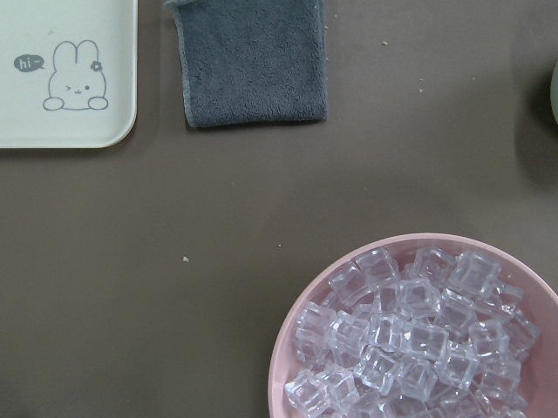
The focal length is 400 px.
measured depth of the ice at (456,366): 11 inches
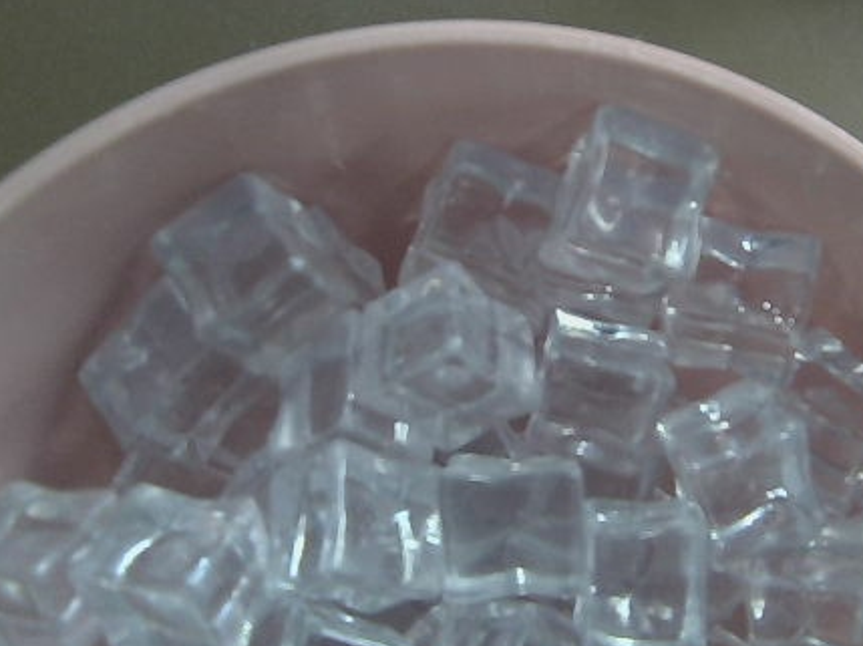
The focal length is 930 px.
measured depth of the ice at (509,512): 6 inches
